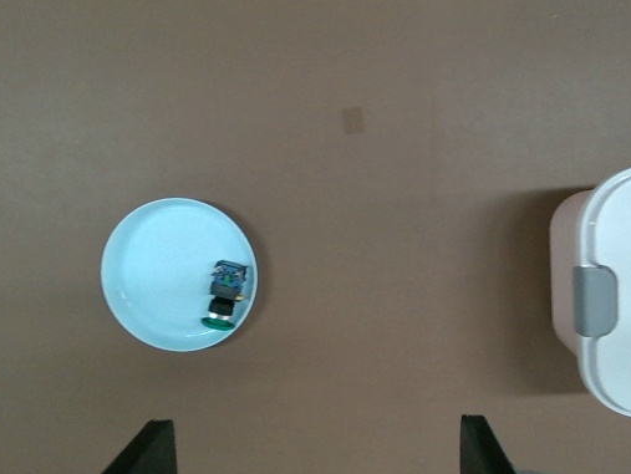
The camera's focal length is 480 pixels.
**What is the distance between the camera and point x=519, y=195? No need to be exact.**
Point x=519, y=195 sits about 56 centimetres away.

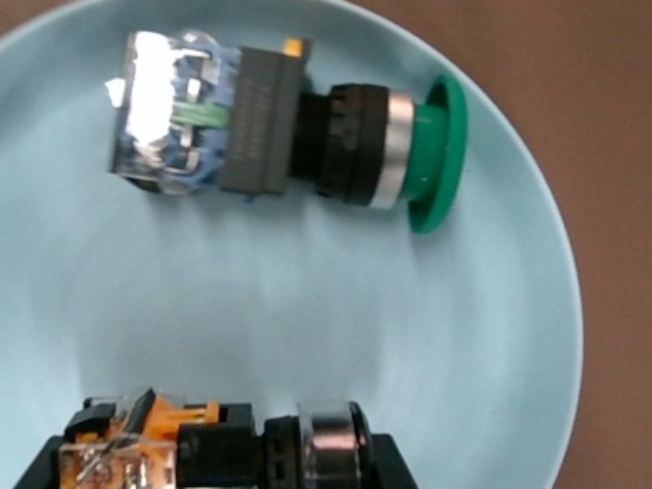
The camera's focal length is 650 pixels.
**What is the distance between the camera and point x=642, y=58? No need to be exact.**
Point x=642, y=58 sits about 19 centimetres away.

